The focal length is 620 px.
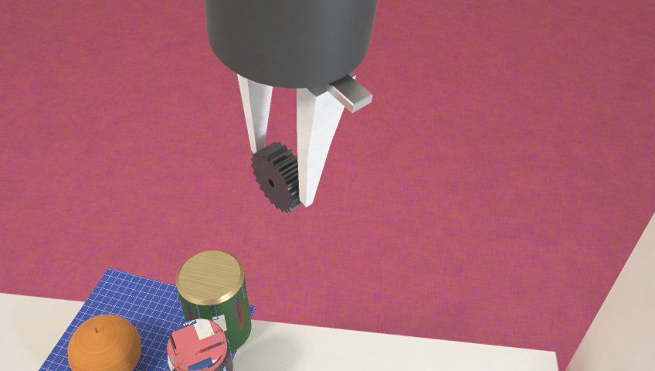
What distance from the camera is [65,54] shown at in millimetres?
2357

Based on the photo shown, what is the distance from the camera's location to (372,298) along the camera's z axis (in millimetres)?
1588

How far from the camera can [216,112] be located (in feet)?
6.95

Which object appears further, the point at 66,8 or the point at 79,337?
the point at 66,8

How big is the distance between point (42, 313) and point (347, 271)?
0.97 metres

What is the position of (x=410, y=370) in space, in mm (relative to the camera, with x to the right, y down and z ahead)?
(96, 213, 716)

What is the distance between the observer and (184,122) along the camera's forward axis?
207.9 centimetres

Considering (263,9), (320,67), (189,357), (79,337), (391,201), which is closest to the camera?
(263,9)

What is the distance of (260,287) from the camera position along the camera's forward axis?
1.61 m

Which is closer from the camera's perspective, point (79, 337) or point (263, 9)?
point (263, 9)

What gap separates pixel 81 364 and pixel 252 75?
19.22 inches

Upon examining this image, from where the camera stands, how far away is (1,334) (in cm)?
74.4

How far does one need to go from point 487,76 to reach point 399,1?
61.9 cm

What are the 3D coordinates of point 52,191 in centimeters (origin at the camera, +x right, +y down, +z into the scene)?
(-81.8, 1.7, 184.6)

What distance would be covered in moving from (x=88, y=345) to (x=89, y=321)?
0.03 metres

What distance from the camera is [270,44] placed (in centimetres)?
27.5

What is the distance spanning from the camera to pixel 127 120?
2084 mm
